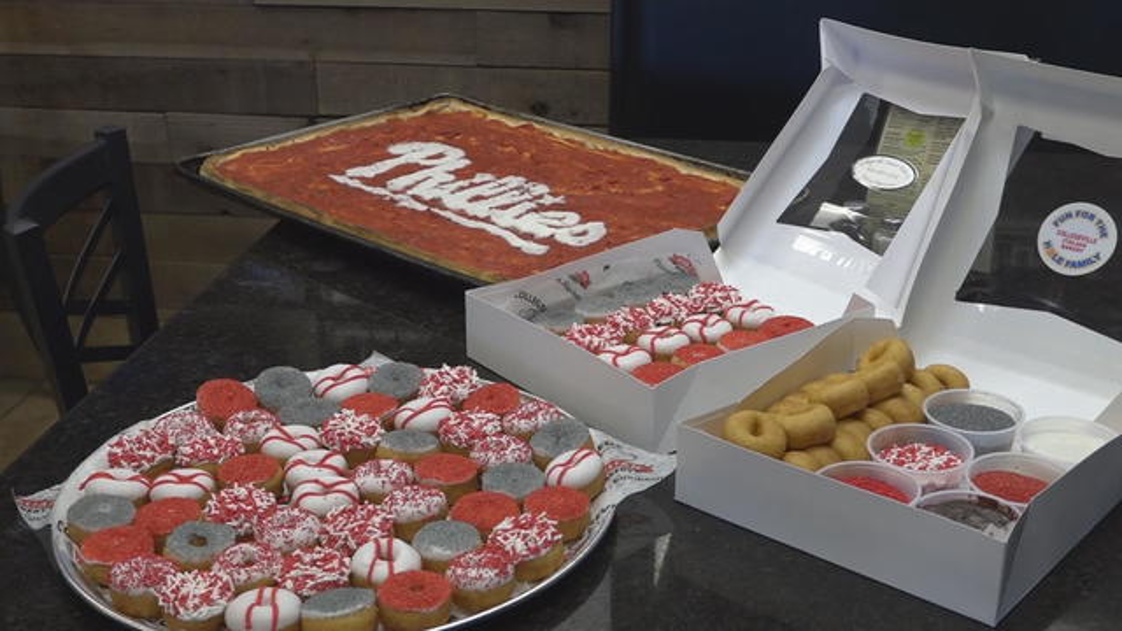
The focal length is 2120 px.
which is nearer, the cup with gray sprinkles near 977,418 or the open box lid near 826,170 The cup with gray sprinkles.
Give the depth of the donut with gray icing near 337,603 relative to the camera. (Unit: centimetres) Roughly 135.1 cm.
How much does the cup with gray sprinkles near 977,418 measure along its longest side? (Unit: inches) Roughly 2.8 in.
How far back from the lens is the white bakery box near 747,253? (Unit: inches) Roughly 72.9 in.
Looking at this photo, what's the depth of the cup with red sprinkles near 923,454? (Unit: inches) Roughly 58.3 in.
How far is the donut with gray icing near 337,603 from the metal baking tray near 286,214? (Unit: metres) Roughly 0.689 m.
